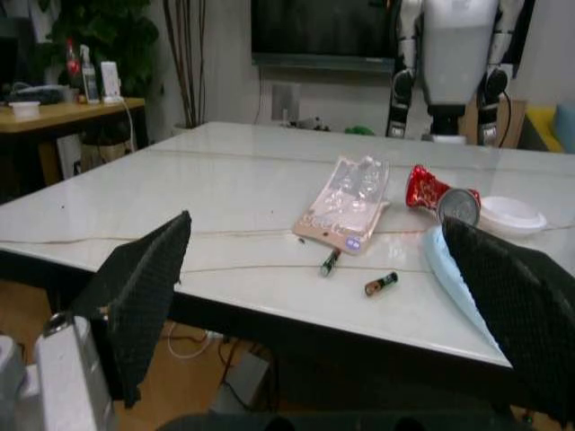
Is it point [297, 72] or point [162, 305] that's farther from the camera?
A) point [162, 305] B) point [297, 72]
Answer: B)
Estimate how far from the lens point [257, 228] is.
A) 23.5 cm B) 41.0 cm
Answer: B)
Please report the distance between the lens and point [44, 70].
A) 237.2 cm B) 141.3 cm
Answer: A)
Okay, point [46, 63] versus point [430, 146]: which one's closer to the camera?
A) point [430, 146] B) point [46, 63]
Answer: A)
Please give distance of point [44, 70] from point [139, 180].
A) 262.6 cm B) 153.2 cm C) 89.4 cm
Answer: A)
